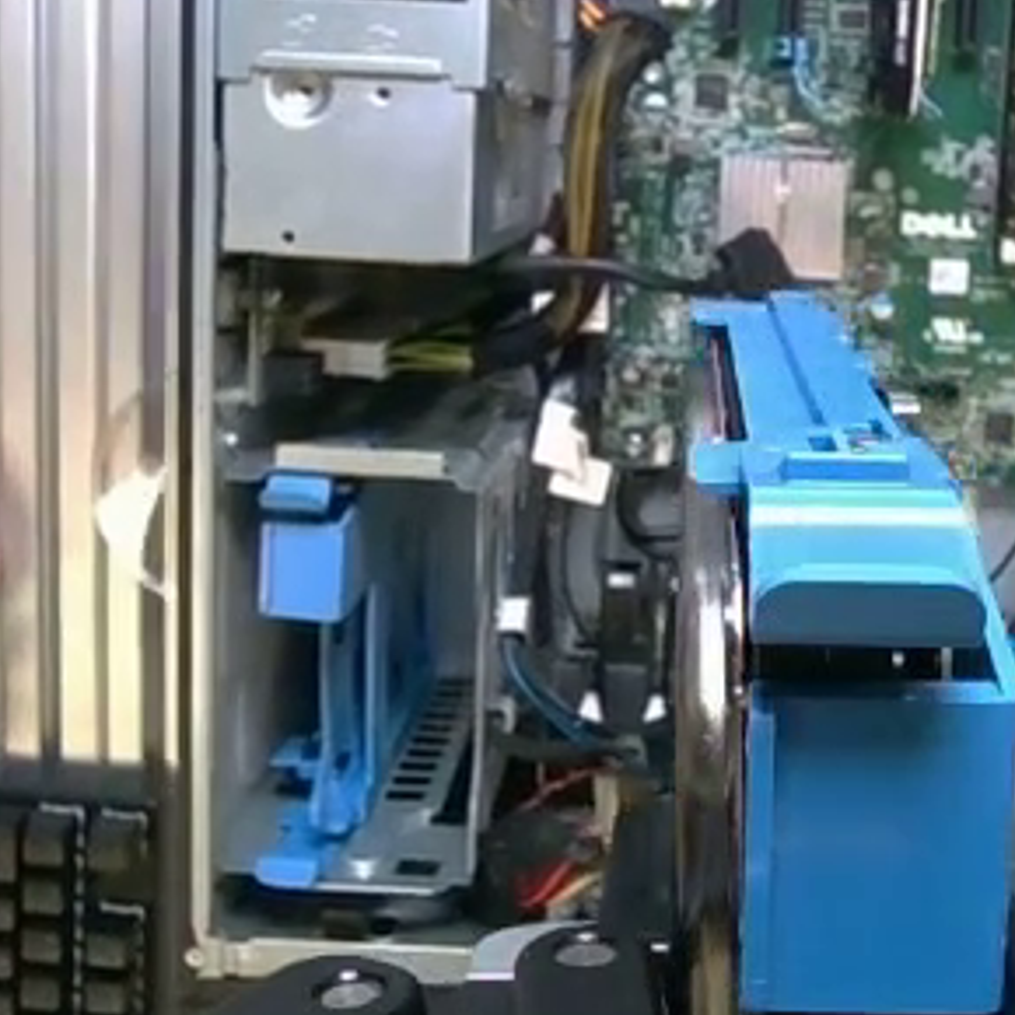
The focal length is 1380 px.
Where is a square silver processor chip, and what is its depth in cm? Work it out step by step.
Location: (792, 197)
Opposite edges: (719, 218), (845, 218)
Size in the image = 845 - 719 = 126 px
True size: about 4.4 cm
Distance from the camera = focal length * true size / size in the image = 1380 * 4.4 / 126 = 48.2 cm
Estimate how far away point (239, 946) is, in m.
0.36
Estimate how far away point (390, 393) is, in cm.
43.8
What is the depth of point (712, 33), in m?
0.48
